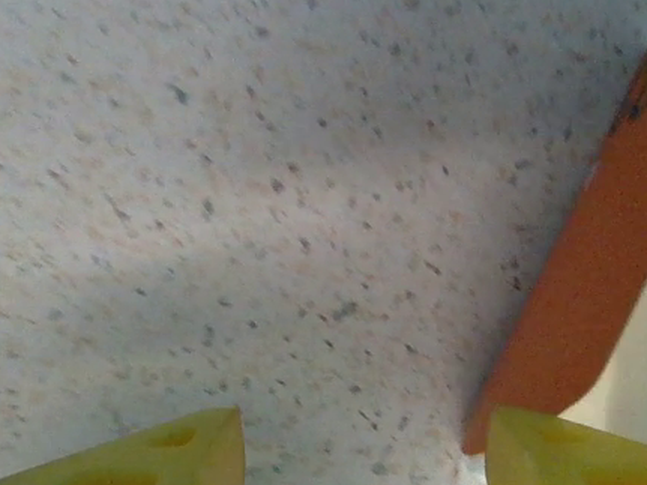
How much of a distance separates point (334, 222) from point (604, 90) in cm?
7.9

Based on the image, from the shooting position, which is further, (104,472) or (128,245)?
(128,245)

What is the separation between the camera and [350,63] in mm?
156

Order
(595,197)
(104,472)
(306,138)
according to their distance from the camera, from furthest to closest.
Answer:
1. (306,138)
2. (595,197)
3. (104,472)

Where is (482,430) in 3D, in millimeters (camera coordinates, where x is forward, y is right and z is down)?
(148, 40, 47)

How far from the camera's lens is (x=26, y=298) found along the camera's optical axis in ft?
0.56

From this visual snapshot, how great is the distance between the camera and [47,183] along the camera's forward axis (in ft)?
0.55

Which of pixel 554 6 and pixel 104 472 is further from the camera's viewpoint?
pixel 554 6

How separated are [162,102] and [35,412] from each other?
9.5cm

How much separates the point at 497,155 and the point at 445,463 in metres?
0.08

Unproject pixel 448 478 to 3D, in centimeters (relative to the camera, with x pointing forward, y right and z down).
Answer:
(16.0, 3.4, 6.4)

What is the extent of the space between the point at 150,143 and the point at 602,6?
12.7cm

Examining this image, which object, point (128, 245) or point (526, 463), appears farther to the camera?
point (128, 245)

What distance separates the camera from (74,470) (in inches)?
2.88

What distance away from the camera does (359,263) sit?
0.522ft

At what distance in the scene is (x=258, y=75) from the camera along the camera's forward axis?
0.524ft

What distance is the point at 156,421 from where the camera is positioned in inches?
6.65

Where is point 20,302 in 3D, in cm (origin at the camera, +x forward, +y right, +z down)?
(17.2, -8.6, 1.7)

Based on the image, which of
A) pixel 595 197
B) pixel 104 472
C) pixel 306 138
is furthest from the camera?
pixel 306 138

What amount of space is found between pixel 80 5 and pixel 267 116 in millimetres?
62

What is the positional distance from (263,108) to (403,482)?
10.9 cm

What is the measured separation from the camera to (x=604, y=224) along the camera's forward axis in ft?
0.40

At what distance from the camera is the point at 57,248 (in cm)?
16.9
